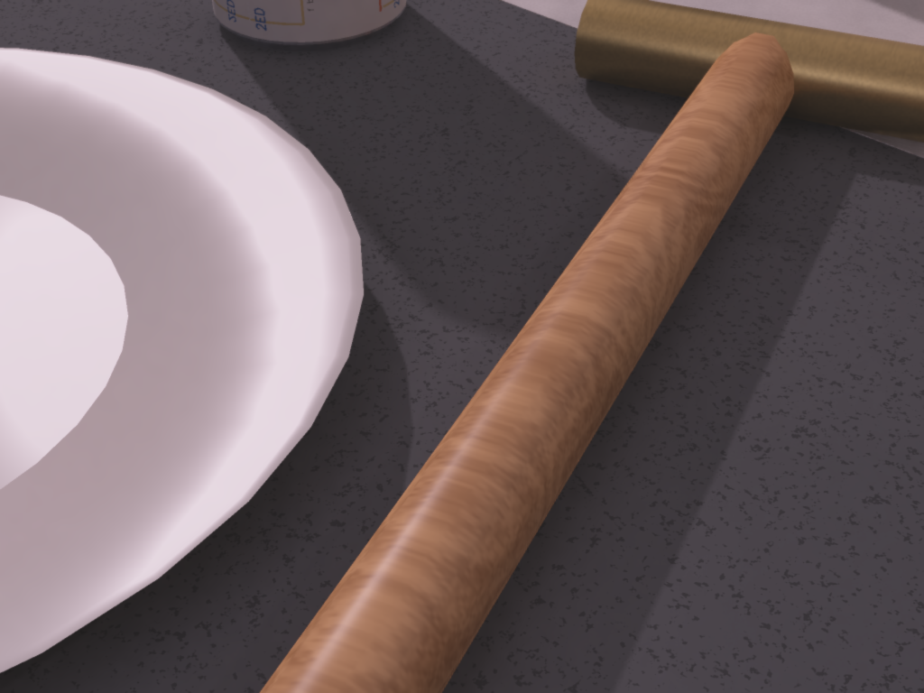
Which of these two is further from the camera: the spot at pixel (272, 266), the spot at pixel (258, 475)?
Of the spot at pixel (272, 266) and the spot at pixel (258, 475), the camera is farther from the spot at pixel (272, 266).

Which of these two is further from the camera: the spot at pixel (734, 80), the spot at pixel (397, 548)?
Of the spot at pixel (734, 80) and the spot at pixel (397, 548), the camera is farther from the spot at pixel (734, 80).

what depth is the spot at pixel (312, 179) at
The distance from the camera to the spot at pixel (312, 179) comes out to 0.352 meters.

